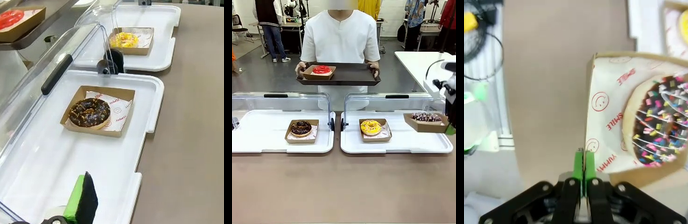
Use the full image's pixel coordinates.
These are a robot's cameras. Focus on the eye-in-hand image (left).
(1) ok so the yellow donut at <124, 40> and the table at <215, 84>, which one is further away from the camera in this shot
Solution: the yellow donut
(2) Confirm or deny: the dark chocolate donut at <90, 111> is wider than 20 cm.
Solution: no
